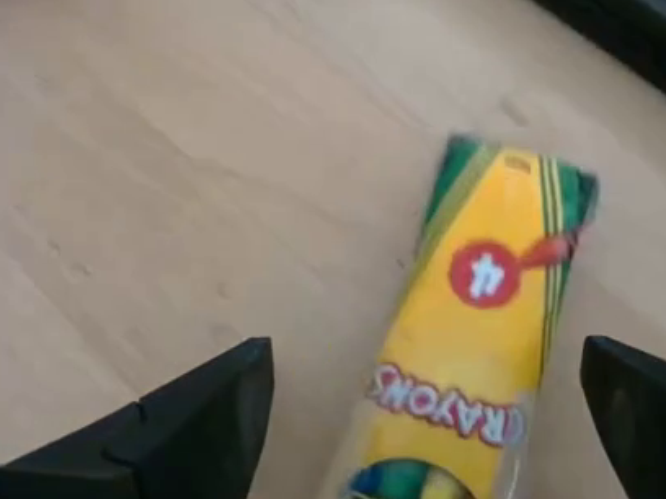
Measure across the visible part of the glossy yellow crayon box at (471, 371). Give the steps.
Real span ≈ 3.0 cm
Edge pixels: (385, 340), (535, 395)
Span in pixels = √((535 - 385)² + (395 - 340)²) = 160 px
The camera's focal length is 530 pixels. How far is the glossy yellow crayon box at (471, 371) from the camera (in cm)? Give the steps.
Depth = focal length · real span / span in pixels = 530 · 3.0 / 160 = 9.9 cm
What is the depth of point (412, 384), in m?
0.099
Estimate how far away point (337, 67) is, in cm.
14.8
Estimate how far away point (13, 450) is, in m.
0.109
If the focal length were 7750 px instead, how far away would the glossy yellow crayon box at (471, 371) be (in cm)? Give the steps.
Depth = focal length · real span / span in pixels = 7750 · 3.0 / 160 = 145.3 cm
